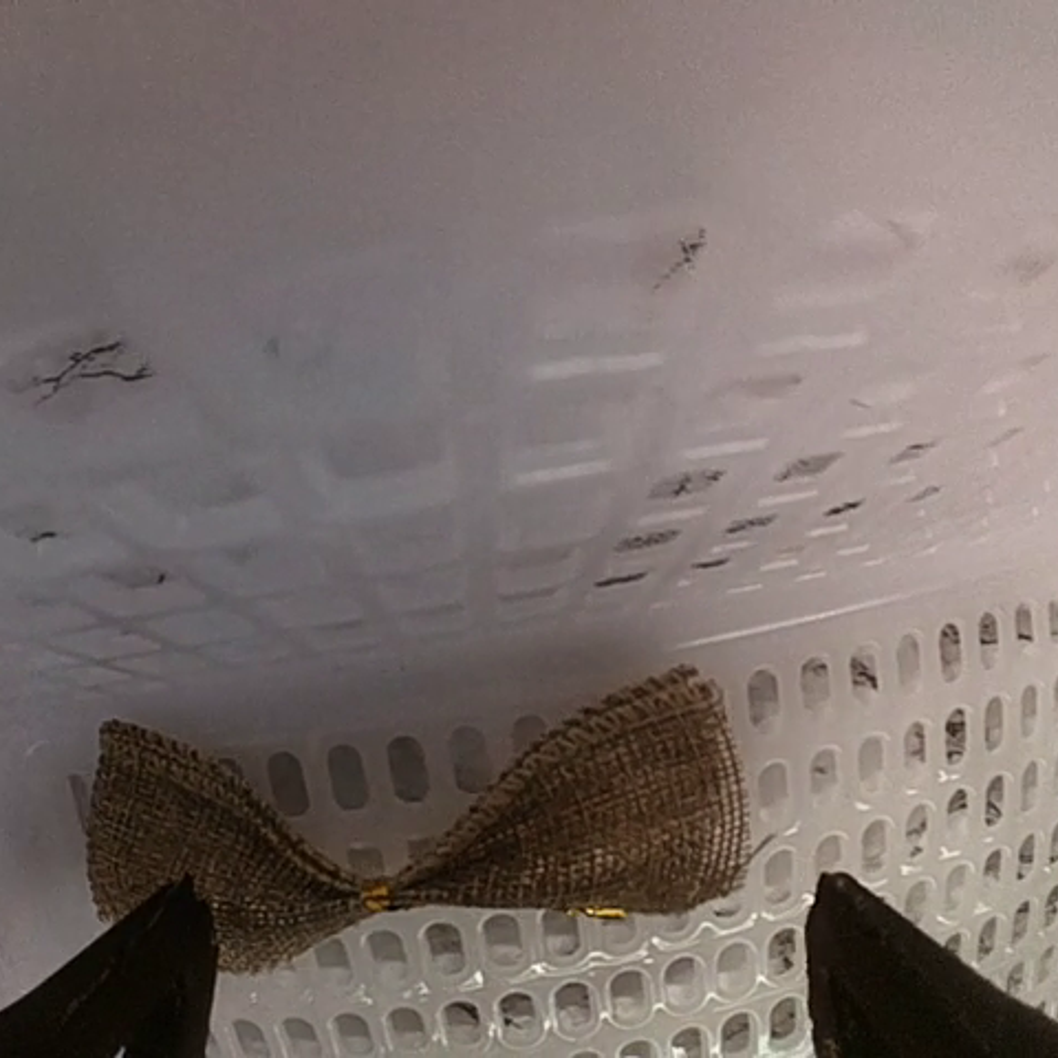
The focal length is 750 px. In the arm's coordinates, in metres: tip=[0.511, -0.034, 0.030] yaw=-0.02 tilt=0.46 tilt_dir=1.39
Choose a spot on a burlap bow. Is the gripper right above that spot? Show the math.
Burlap bow: at (622, 814)
Where the gripper would land: (506, 918)
Gap right in the picture ≈ 0.016 m
Gap up in the picture ≈ 0.016 m
Picture right, in the arm's axes = (cos(yaw), sin(yaw)) = (cos(-0.02), sin(-0.02)) = (1.000, -0.020)
Picture up, in the arm's axes = (-sin(yaw), cos(yaw)) = (0.020, 1.000)
Move = gap right × picture right + gap up × picture up = 0.016 × (1.000, -0.020) + 0.016 × (0.020, 1.000) = (0.016, 0.016) m
Target = tip + move = (0.511, -0.034) + (0.016, 0.016) = (0.527, -0.018) m
Distance to move = √(0.016² + 0.016²) = 0.023 m
Lined up (within 0.02 m)? 0.023 ≥ 0.02, so no
